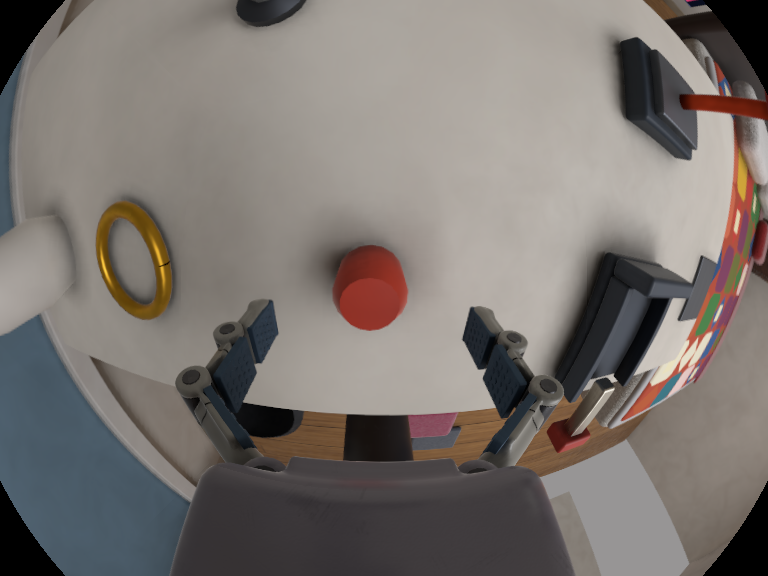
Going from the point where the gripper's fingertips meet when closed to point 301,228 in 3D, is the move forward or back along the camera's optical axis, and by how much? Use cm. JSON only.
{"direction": "forward", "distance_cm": 2.6}

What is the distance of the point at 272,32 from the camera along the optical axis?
0.329ft

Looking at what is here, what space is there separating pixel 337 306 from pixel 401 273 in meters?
0.042

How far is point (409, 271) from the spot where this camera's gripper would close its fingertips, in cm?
5.7

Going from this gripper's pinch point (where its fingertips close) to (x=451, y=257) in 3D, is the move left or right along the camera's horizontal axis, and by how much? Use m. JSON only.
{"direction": "right", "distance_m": 0.054}

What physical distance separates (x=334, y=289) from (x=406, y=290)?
1.66 inches

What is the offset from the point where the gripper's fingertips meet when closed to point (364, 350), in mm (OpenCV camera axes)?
(-9, 34, 72)

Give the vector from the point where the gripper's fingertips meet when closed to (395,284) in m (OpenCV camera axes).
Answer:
(0.013, -0.020, 0.004)

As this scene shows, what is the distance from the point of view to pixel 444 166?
0.150m

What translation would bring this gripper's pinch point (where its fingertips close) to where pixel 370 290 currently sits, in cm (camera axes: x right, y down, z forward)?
(0.0, -1.6, 0.1)

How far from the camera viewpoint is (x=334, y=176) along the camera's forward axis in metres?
0.151

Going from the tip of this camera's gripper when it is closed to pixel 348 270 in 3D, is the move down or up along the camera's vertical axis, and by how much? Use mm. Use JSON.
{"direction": "up", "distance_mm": 27}

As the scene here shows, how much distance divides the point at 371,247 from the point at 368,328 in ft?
0.172

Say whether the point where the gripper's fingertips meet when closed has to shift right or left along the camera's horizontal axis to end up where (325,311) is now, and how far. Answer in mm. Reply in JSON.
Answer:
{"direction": "left", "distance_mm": 38}

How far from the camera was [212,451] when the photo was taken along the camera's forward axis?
1.562 meters

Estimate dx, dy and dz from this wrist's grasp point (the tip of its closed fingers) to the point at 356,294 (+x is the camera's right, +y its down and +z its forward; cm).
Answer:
(-0.8, -1.4, 0.2)

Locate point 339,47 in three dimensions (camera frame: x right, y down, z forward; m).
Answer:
(-0.028, -0.152, 0.112)

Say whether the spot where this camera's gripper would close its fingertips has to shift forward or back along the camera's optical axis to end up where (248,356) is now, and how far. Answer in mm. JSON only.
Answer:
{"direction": "back", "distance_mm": 38}

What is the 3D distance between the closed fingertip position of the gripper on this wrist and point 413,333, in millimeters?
75

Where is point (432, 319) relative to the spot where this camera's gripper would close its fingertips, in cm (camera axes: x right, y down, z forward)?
(4.5, 0.7, 6.1)
